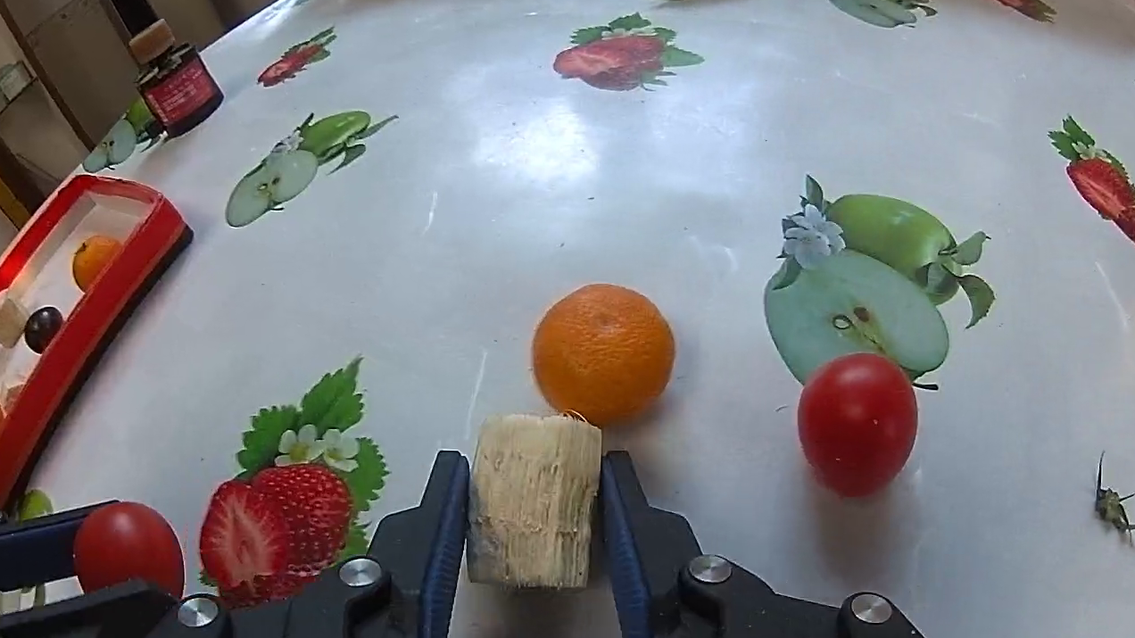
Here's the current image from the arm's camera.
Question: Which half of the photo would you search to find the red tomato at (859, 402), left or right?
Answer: Right.

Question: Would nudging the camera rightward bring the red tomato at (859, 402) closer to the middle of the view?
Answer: Yes.

